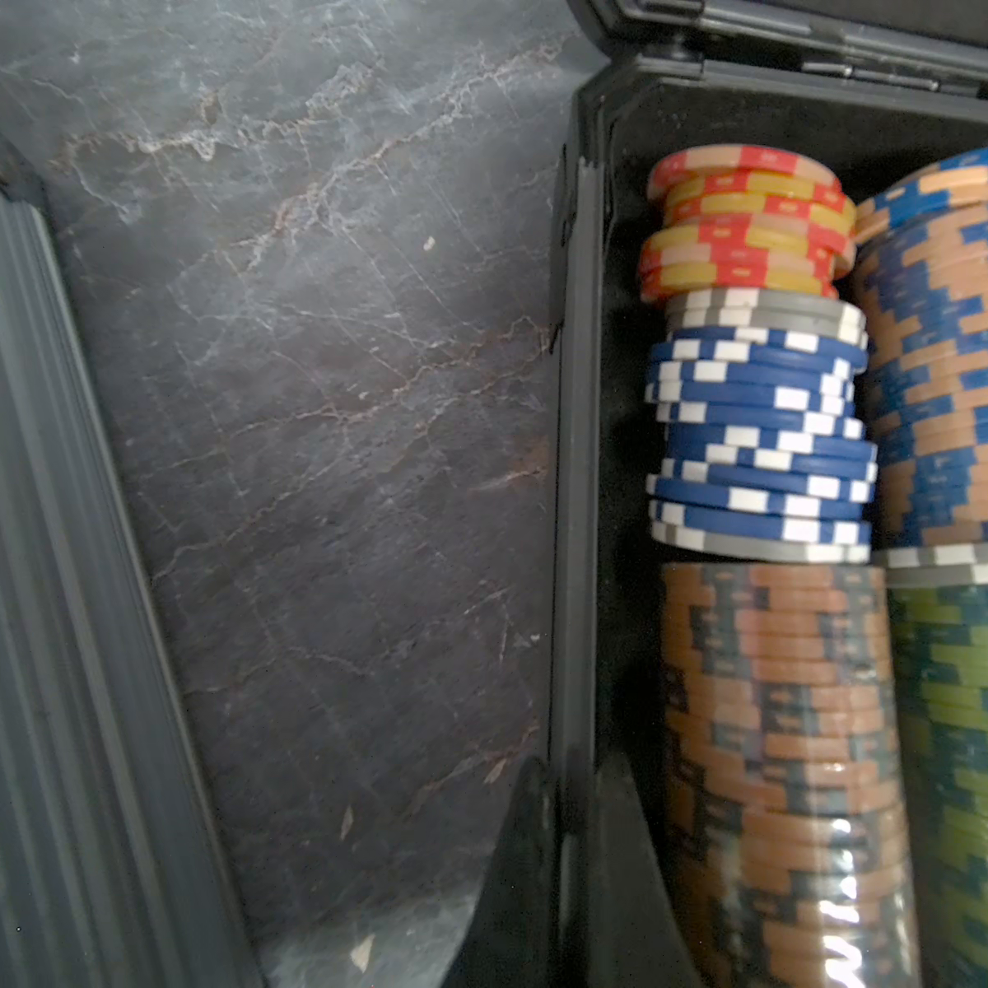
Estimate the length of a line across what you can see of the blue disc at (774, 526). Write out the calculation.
Real size ~ 3.6 cm
Opposite edges: (650, 513), (869, 536)
Size in the image = sqrt((869 - 650)**2 + (536 - 513)**2) = 220 px
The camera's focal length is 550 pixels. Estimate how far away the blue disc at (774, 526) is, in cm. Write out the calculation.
Distance from the camera = focal length * real size / size in the image = 550 * 3.6 / 220 = 9.0 cm
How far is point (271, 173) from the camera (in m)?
0.146
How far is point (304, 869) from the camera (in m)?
0.116
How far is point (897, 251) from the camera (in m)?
0.109
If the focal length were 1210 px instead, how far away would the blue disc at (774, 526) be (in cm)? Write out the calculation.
Distance from the camera = focal length * real size / size in the image = 1210 * 3.6 / 220 = 19.8 cm
